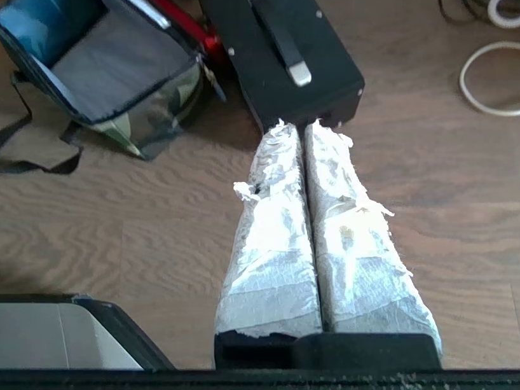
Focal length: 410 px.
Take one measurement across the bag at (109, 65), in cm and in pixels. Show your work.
Real size ≈ 30.7 cm
Opposite edges: (15, 64), (203, 66)
Size in the image = √((203 − 15)² + (66 − 64)²) = 188 px
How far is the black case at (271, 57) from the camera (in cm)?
63.0
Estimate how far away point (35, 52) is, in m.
0.758
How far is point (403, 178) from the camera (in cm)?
69.2
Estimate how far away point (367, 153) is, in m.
0.711
